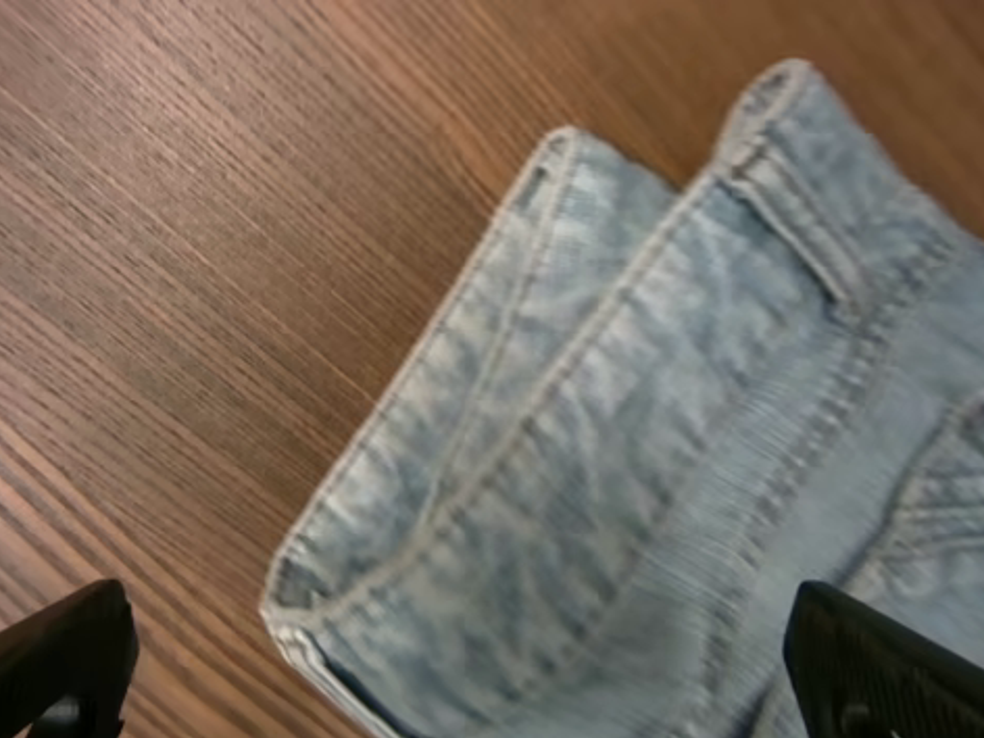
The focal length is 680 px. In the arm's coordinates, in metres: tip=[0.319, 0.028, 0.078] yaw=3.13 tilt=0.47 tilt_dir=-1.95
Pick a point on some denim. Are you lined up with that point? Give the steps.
Denim: pixel (745, 392)
Going straight down, the gripper lands at: (408, 506)
Offset right in the picture ~ 0.076 m
Offset up in the picture ~ 0.029 m
Picture right, in the arm's axes = (cos(yaw), sin(yaw)) = (cos(3.13), sin(3.13)) = (-1.000, 0.012)
Picture up, in the arm's axes = (-sin(yaw), cos(yaw)) = (-0.012, -1.000)
Move = offset right * picture right + offset up * picture up = 0.076 * (-1.000, 0.012) + 0.029 * (-0.012, -1.000) = (-0.076, -0.028) m
Goal = tip + move = (0.319, 0.028) + (-0.076, -0.028) = (0.243, 0.000) m
Distance to move = sqrt((-0.076)**2 + (-0.028)**2) = 0.081 m
Lined up (within 0.02 m)? 0.081 >= 0.02, so no
